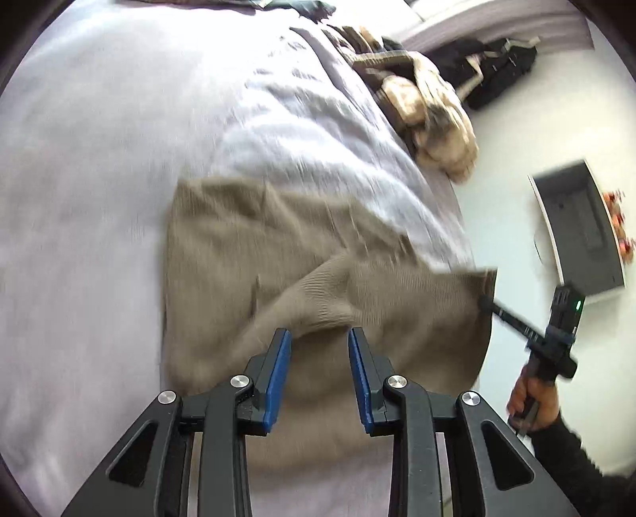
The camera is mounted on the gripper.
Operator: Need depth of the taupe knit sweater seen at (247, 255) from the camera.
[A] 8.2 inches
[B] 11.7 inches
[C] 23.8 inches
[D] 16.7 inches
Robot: [A] 8.2 inches
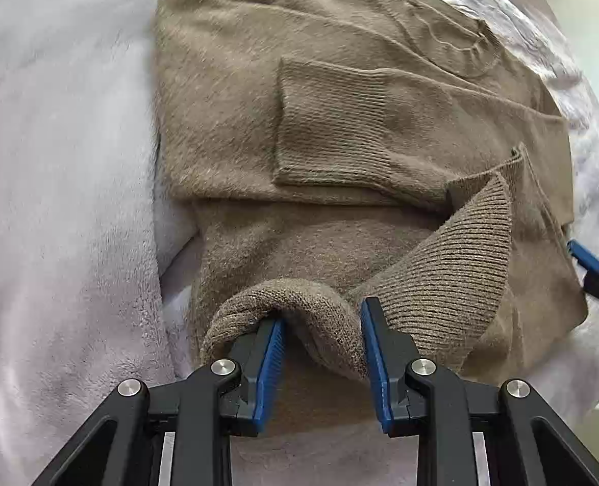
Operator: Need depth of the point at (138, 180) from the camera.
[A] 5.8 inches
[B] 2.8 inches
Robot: [A] 5.8 inches
